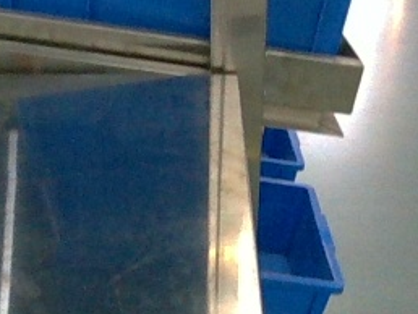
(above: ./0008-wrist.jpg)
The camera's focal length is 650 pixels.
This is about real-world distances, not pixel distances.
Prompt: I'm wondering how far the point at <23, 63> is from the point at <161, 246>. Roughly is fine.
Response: 43 cm

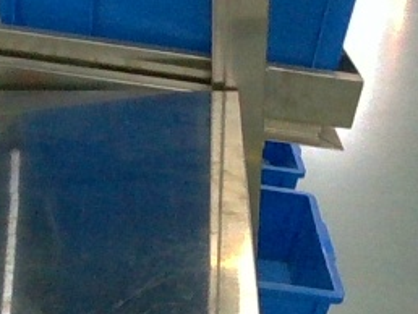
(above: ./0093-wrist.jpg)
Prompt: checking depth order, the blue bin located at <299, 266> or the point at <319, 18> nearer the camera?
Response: the point at <319, 18>

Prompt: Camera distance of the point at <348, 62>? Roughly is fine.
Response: 90 cm

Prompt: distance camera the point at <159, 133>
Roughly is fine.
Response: 68 cm

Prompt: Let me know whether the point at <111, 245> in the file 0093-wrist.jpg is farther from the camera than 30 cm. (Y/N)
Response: Y

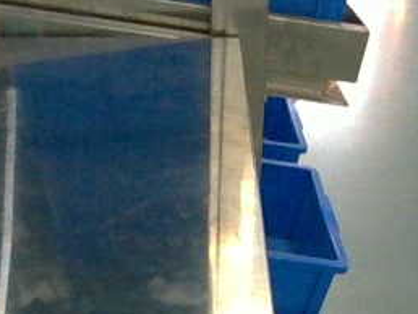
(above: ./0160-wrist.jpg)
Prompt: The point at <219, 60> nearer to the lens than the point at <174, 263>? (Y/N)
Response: N

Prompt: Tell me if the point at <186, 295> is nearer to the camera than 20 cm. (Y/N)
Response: N

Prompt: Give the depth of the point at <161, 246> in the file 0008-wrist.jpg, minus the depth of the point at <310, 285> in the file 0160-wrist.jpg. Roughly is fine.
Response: -61 cm

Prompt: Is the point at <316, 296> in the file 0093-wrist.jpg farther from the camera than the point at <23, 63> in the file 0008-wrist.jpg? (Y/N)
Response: Y

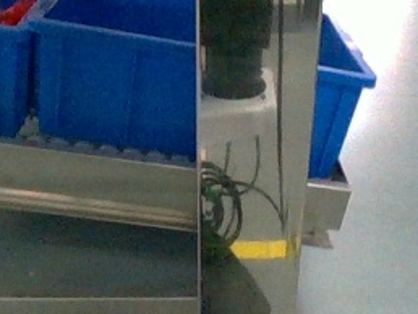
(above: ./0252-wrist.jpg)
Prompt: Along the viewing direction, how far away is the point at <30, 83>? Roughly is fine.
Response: 93 cm

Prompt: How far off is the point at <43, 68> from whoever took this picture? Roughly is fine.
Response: 89 cm

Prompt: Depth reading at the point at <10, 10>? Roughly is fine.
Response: 110 cm

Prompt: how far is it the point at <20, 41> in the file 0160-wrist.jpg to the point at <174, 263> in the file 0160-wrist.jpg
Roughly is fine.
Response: 46 cm

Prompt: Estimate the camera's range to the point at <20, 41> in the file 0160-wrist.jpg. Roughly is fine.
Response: 74 cm

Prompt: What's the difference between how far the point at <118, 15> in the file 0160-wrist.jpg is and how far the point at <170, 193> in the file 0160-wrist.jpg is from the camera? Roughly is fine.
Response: 36 cm

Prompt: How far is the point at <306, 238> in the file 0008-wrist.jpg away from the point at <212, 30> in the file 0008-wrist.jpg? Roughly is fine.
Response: 64 cm

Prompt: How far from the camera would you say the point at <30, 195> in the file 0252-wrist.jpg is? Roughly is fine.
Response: 92 cm

